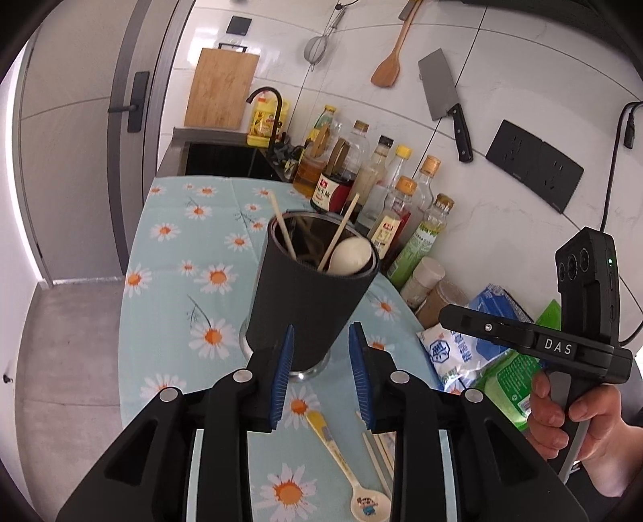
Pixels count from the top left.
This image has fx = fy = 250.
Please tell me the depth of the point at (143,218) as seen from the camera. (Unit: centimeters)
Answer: 39.0
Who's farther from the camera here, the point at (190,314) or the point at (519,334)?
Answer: point at (190,314)
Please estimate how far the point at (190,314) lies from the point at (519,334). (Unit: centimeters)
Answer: 34.3
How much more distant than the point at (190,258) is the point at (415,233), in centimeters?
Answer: 7.9
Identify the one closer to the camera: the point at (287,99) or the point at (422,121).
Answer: point at (422,121)
